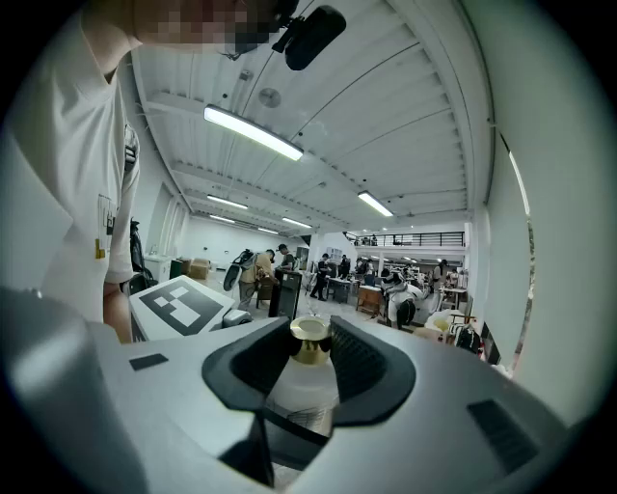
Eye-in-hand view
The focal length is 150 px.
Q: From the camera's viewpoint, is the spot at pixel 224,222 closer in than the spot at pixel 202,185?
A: No.
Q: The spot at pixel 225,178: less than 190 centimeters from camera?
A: No.
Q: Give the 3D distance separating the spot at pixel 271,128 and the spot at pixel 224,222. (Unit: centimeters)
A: 519 centimeters.
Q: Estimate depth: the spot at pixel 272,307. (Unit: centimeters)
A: 285 centimeters.
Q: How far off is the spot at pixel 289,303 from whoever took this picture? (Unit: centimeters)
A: 271 centimeters.
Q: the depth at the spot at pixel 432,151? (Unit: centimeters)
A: 146 centimeters.
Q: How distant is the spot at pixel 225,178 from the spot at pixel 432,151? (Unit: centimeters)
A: 425 centimeters.
